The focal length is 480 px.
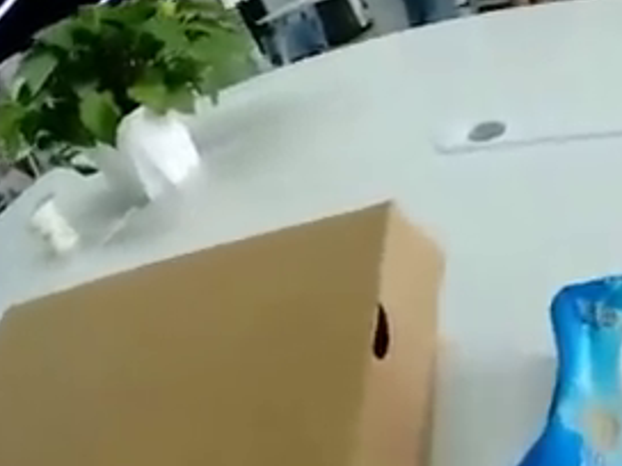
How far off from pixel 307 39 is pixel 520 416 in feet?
14.372

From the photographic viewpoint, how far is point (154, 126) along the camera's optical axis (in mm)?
632

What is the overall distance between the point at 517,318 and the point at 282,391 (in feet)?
0.540

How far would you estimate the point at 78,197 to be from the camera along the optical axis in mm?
960

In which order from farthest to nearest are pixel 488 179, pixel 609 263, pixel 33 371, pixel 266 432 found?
pixel 488 179
pixel 609 263
pixel 33 371
pixel 266 432

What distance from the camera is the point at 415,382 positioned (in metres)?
0.140

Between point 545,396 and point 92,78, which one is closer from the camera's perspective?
point 545,396

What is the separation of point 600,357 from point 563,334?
0.019 metres

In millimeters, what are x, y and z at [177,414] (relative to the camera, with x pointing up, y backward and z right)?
(-56, -137, -41)

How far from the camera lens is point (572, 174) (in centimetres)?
32.4

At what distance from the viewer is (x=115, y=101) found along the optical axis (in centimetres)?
55.9

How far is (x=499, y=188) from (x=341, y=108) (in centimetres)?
35.6

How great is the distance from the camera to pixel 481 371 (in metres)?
0.224

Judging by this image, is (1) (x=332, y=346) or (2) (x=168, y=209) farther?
(2) (x=168, y=209)

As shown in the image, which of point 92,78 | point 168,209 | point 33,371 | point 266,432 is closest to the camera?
point 266,432

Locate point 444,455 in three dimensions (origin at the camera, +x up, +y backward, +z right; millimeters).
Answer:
(-98, -193, 62)

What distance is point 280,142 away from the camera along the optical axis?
2.101 ft

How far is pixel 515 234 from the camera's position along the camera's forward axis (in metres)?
0.298

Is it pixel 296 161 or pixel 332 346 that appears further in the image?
pixel 296 161

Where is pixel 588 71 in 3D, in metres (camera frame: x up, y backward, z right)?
(0.193, -0.464, 0.317)

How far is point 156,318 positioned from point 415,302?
3.89 inches

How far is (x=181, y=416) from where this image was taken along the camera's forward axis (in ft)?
0.445
